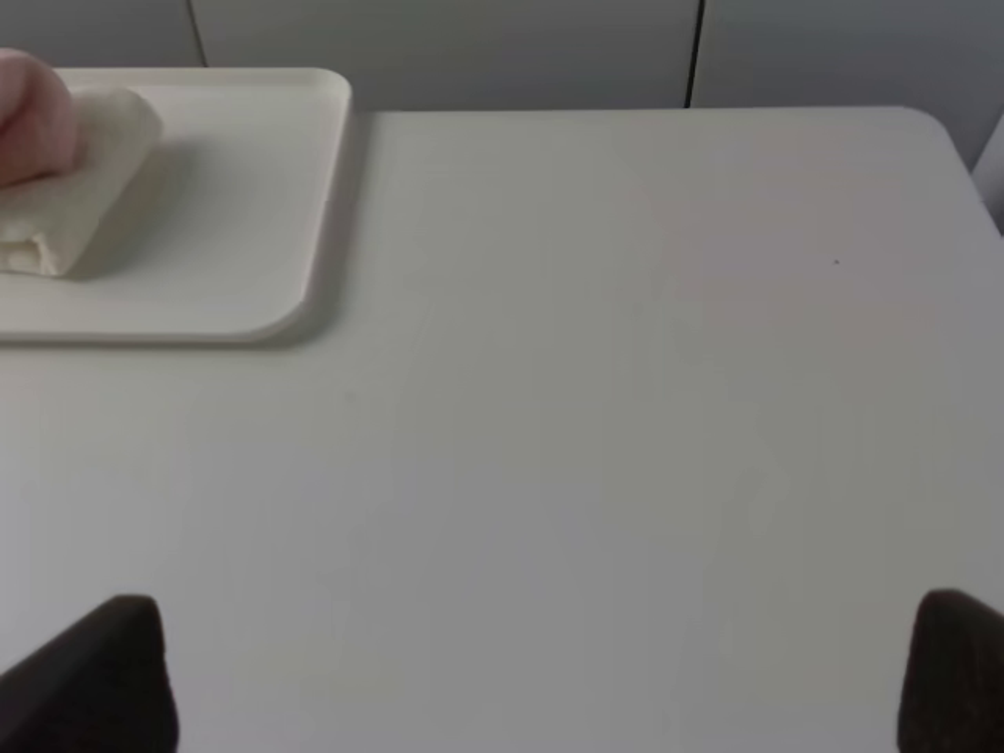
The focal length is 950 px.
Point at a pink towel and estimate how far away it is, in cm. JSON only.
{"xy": [36, 102], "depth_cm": 53.2}
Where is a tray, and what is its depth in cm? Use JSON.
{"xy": [210, 243], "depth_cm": 54.5}
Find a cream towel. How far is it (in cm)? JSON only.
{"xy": [50, 215], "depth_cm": 53.0}
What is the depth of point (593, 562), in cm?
41.1
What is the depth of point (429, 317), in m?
0.505
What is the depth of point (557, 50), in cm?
68.5
